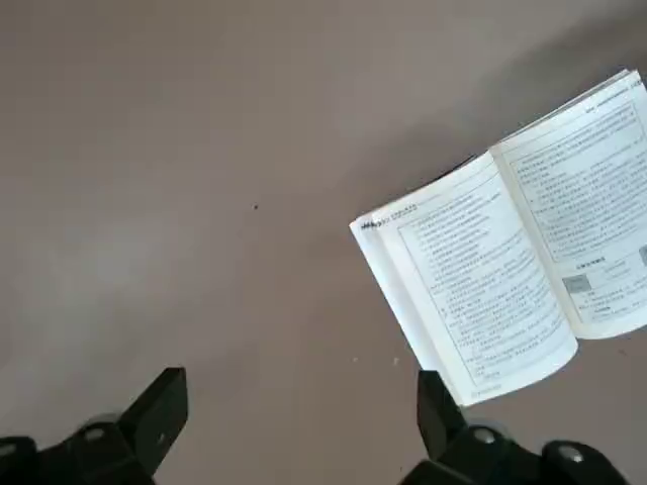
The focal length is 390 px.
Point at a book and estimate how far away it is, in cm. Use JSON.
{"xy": [506, 262], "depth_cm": 39.1}
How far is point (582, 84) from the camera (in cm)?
41.1
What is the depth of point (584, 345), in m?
0.45
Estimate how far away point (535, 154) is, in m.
0.39
